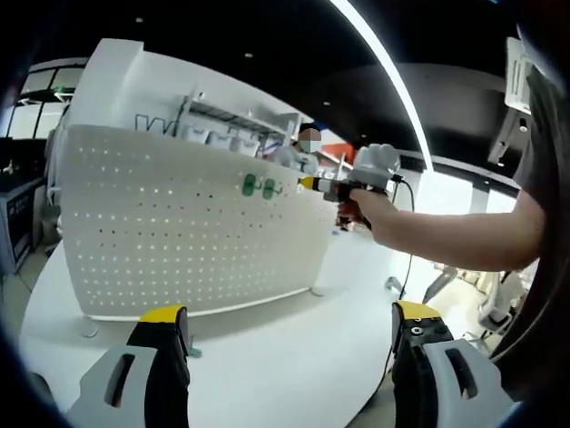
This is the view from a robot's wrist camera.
[request] Measure the straight-line distance from the mounting plate at pixel 175,232 to pixel 290,202. No need to be exact.
[reply] ~0.28 meters
[request] The white desk at pixel 265,357: less than 0.6 meters from camera? Answer yes or no.
[reply] yes
[request] I'd like to know which is nearer the camera: the mounting plate at pixel 175,232 or pixel 398,314.
[reply] pixel 398,314
[request] camera to pixel 255,283 longer than camera to pixel 190,239? Answer yes or no.
[reply] yes
[request] What's the distance to pixel 152,229 from the camera position? No need to be exact.
[reply] ~0.28 meters
[request] How far is pixel 398,314 away from the white desk at pixel 265,357? No need to be exact.
[reply] ~0.34 meters
